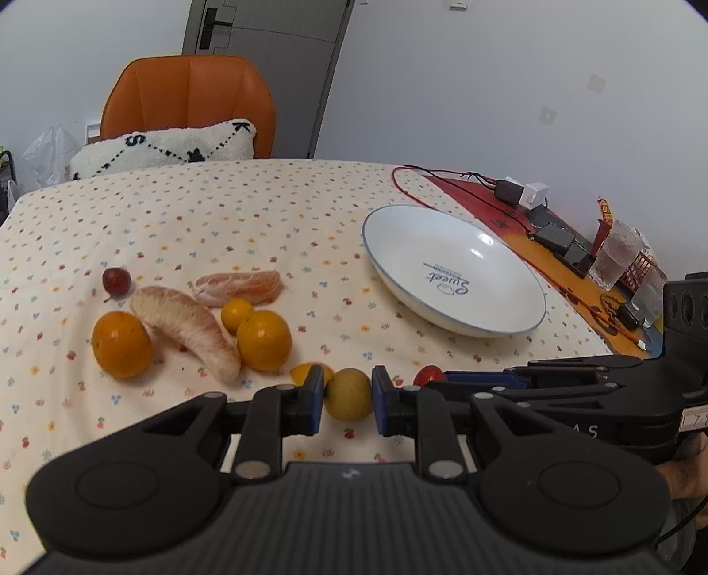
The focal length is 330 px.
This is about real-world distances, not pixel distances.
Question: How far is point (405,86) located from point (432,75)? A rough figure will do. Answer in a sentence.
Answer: The segment joining point (405,86) and point (432,75) has a length of 18 cm.

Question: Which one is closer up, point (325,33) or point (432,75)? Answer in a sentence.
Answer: Of point (325,33) and point (432,75), nearest the camera position is point (432,75).

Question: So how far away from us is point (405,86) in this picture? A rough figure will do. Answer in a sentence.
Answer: The range from the camera to point (405,86) is 124 cm.

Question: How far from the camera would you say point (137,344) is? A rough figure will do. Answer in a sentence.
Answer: The camera depth at point (137,344) is 17 cm.

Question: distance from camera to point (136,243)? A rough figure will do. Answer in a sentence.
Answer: Relative to the camera, point (136,243) sits at a depth of 27 cm.

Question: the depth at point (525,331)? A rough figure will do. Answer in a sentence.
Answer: The depth of point (525,331) is 25 cm.

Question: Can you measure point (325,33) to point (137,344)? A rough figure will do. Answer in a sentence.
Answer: Point (137,344) lies at a distance from point (325,33) of about 202 cm.

